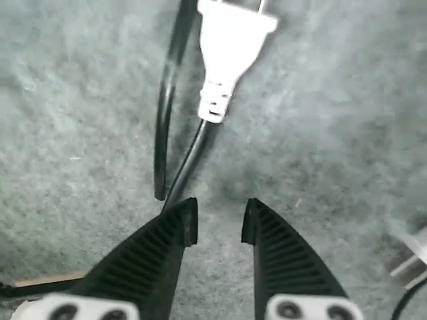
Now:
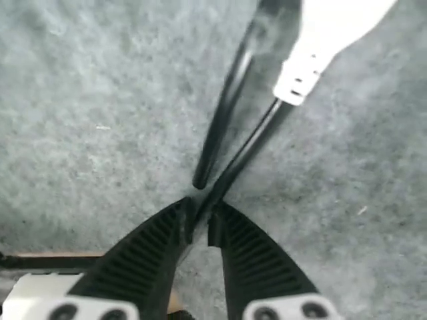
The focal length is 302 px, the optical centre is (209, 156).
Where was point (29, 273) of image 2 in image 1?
[26, 300]
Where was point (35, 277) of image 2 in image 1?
[31, 302]
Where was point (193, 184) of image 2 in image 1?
[155, 197]
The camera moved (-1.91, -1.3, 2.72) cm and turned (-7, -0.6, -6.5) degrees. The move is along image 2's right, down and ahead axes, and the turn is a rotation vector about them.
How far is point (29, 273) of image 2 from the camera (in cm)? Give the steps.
Match in image 1: (26, 300)
Lens distortion: small
Corrected for the turn = (26, 300) rotated by (7, 0.6, 6.5) degrees = (26, 236)
Parallax in y = 236 - 273 = -37 px
Pixels from centre = 236 - 156 = 80 px
Depth = (focal length × move down - pixels from centre × move ahead) / parallax = (302 × (-1.3) - 80 × 2.72) / (-37) = (-392.6 - 217.6) / (-37) = -610.2 / (-37) = 16.5 cm
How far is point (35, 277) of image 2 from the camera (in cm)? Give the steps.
Match in image 1: (31, 302)
Lens distortion: small
Corrected for the turn = (31, 302) rotated by (7, 0.6, 6.5) degrees = (31, 239)
Parallax in y = 239 - 277 = -38 px
Pixels from centre = 239 - 156 = 83 px
Depth = (focal length × move down - pixels from centre × move ahead) / parallax = (302 × (-1.3) - 83 × 2.72) / (-38) = (-392.6 - 225.76) / (-38) = -618.36 / (-38) = 16.3 cm
